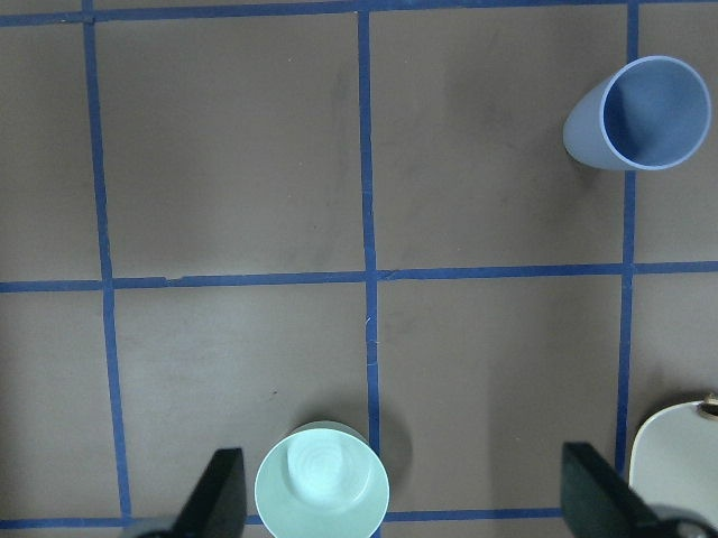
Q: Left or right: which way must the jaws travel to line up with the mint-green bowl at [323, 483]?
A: left
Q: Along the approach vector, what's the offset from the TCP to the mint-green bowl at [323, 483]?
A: about 32.7 centimeters
